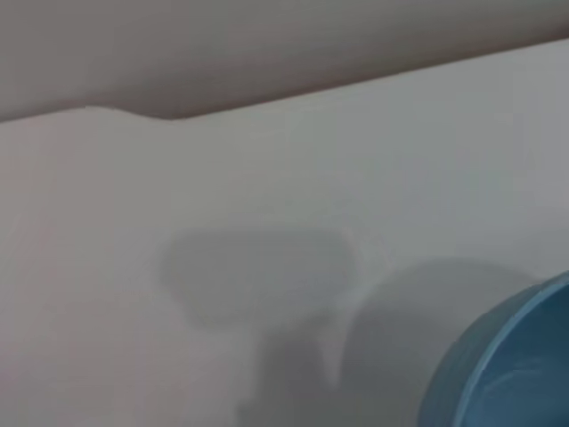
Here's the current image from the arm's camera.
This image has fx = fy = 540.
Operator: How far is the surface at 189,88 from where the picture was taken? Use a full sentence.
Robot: Looking through the camera, the surface at 189,88 is about 37.5 cm away.
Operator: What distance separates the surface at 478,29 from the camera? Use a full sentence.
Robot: Seen from the camera, the surface at 478,29 lies at a depth of 40.8 cm.
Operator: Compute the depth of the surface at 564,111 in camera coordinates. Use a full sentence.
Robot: From where the picture was taken, the surface at 564,111 is about 35.9 cm away.
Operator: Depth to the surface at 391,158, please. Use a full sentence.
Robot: The distance from the camera to the surface at 391,158 is 33.6 cm.
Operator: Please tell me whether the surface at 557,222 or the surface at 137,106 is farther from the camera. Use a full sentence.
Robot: Of the two, the surface at 557,222 and the surface at 137,106, the farther is the surface at 137,106.
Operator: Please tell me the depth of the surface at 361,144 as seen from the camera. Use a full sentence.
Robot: The surface at 361,144 lies at roughly 34.0 cm from the camera.
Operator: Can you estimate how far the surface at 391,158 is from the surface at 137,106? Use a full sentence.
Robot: A straight line from the surface at 137,106 to the surface at 391,158 would be 17.6 cm long.
